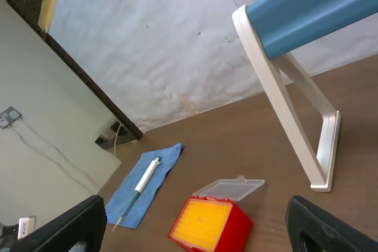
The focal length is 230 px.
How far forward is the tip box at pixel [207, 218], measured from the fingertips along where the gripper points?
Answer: Roughly 19.6 cm.
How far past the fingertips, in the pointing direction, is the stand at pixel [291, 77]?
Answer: I'd say 29.0 cm.
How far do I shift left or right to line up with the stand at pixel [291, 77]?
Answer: I'd say 14.7 cm right.
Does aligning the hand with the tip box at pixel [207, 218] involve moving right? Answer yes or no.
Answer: Yes
